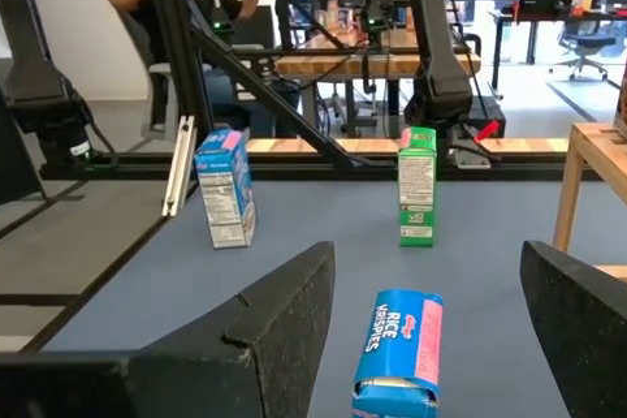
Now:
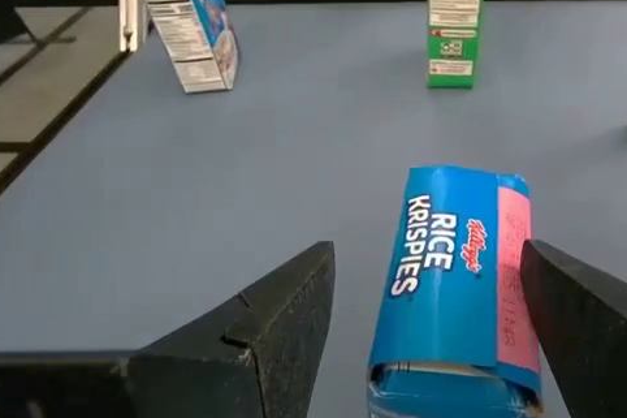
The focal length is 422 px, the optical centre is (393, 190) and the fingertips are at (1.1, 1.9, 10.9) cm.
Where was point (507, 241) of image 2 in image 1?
[426, 325]
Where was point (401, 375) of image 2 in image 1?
[369, 387]
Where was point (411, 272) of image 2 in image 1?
[376, 340]
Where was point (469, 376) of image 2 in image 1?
[403, 386]
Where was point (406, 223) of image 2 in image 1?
[374, 318]
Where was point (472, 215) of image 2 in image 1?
[409, 313]
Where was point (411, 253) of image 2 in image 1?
[376, 332]
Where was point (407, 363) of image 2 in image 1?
[372, 381]
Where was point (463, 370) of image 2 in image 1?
[400, 382]
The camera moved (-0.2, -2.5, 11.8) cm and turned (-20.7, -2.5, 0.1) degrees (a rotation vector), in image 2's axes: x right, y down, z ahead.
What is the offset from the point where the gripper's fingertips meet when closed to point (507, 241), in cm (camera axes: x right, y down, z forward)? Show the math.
Same point in image 1: (426, 325)
Lens distortion: small
Corrected for the turn = (426, 325) rotated by (20.7, 2.5, -0.1) degrees = (443, 168)
Shift in y = 168 - 241 = -73 px
Pixels from centre = 168 - 190 = -22 px
Depth = (focal length * move down - pixels from centre * move ahead) / shift = (422 * (-2.5) - (-22) * 11.8) / (-73) = (-1055 - (-259.6)) / (-73) = -795.4 / (-73) = 10.9 cm
Right of the camera = (x - centre x) * depth / focal length = (507 - 393) * 10.9 / 422 = 2.9 cm
Down from the camera = (y - centre y) * depth / focal length = (241 - 190) * 10.9 / 422 = 1.3 cm
Offset = (right, down, depth) - fingertips = (2.9, 1.3, 10.9) - (1.1, 1.9, 10.9) = (1.8, -0.6, 0.0) cm
If I closed now, would that point be between the fingertips? yes
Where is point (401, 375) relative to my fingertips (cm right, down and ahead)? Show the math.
Same point in image 1: (369, 387)
Lens distortion: small
Corrected for the turn = (369, 387) rotated by (20.7, 2.5, -0.1) degrees = (389, 222)
Shift in y = 222 - 375 = -153 px
Pixels from centre = 222 - 190 = 32 px
Depth = (focal length * move down - pixels from centre * move ahead) / shift = (422 * (-2.5) - 32 * 11.8) / (-153) = (-1055 - 377.6) / (-153) = -1432.6 / (-153) = 9.4 cm
Right of the camera = (x - centre x) * depth / focal length = (401 - 393) * 9.4 / 422 = 0.2 cm
Down from the camera = (y - centre y) * depth / focal length = (375 - 190) * 9.4 / 422 = 4.1 cm
Offset = (right, down, depth) - fingertips = (0.2, 4.1, 9.4) - (1.1, 1.9, 10.9) = (-0.9, 2.2, -1.5) cm
If I closed now, would that point be between the fingertips? maybe
